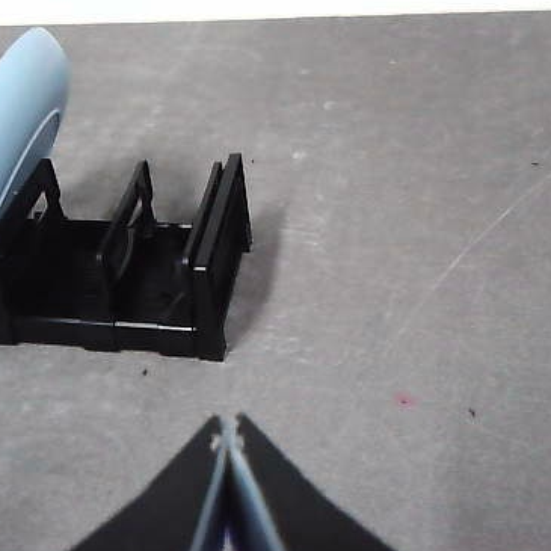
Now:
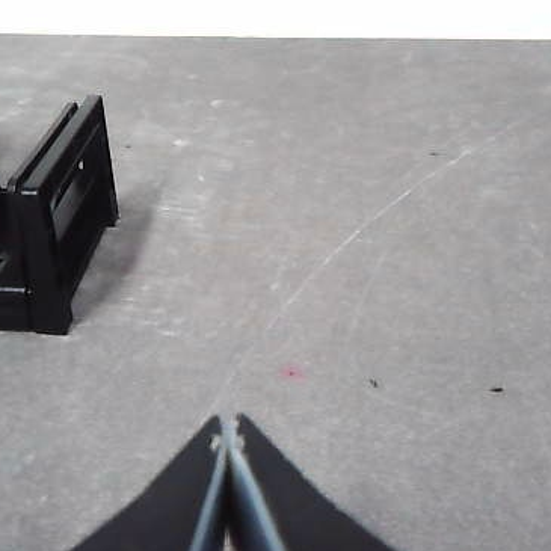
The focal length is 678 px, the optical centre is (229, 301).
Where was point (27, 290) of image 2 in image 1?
[194, 330]
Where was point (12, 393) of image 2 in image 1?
[190, 413]
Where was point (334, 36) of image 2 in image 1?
[441, 10]
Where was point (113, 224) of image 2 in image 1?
[248, 249]
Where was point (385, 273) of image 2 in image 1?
[484, 302]
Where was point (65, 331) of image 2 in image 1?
[222, 358]
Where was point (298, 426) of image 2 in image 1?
[410, 449]
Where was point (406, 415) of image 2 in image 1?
[498, 442]
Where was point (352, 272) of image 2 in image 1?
[455, 301]
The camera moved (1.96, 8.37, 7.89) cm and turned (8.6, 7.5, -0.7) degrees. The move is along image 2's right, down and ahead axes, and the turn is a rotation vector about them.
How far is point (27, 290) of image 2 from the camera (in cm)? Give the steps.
Same point in image 1: (194, 330)
Lens distortion: small
With the camera's turn undone = (194, 330) rotated by (-8.6, -7.5, 0.7) degrees = (101, 434)
Parallax in y = 434 - 290 = 144 px
Pixels from centre = 434 - 301 = 133 px
Depth = (focal length * move down - pixels from centre * move ahead) / parallax = (678 * 8.37 - 133 * 7.89) / 144 = (5674.86 - 1049.37) / 144 = 4625.49 / 144 = 32.1 cm
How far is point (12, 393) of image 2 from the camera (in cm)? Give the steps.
Same point in image 1: (190, 413)
Lens distortion: small
With the camera's turn undone = (190, 413) rotated by (-8.6, -7.5, 0.7) degrees = (94, 523)
Parallax in y = 523 - 393 = 130 px
Pixels from centre = 523 - 301 = 222 px
Depth = (focal length * move down - pixels from centre * move ahead) / parallax = (678 * 8.37 - 222 * 7.89) / 130 = (5674.86 - 1751.58) / 130 = 3923.28 / 130 = 30.2 cm
